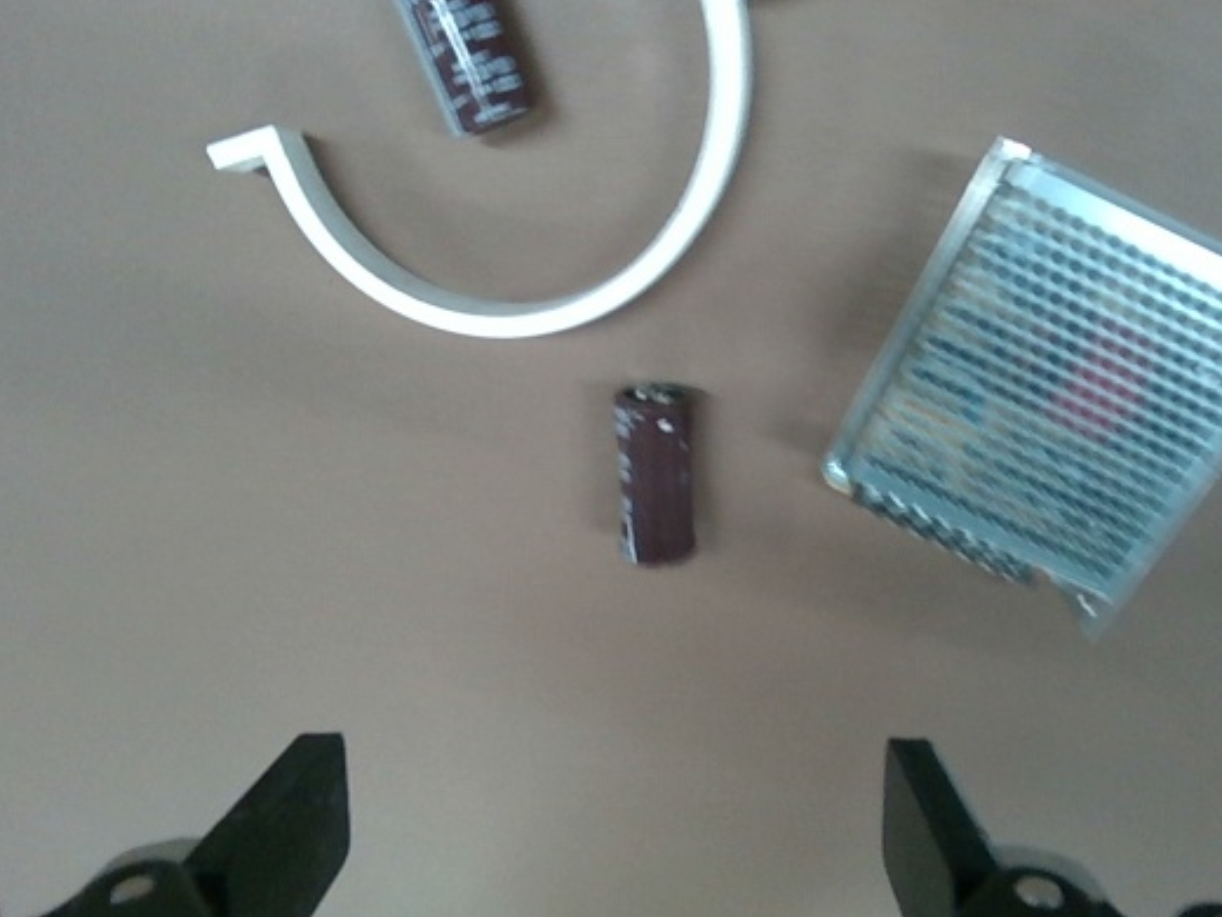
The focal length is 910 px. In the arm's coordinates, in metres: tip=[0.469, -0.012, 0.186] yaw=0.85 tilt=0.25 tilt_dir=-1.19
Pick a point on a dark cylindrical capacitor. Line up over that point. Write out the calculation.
Dark cylindrical capacitor: pixel (652, 415)
Where the gripper would land: (701, 457)
Error right in the image: about -0.016 m
Error up in the image: about 0.022 m
Image right, in the arm's axes = (cos(yaw), sin(yaw)) = (cos(0.85), sin(0.85)) = (0.660, 0.751)
Image up, in the arm's axes = (-sin(yaw), cos(yaw)) = (-0.751, 0.660)
Move = error right * image right + error up * image up = -0.016 * (0.660, 0.751) + 0.022 * (-0.751, 0.660) = (-0.027, 0.003) m
New position = tip + move = (0.469, -0.012) + (-0.027, 0.003) = (0.442, -0.009) m
Length of the move = sqrt((-0.027)^2 + 0.003^2) = 0.027 m
Lined up before the move (within 0.02 m)? 0.027 >= 0.02, so no
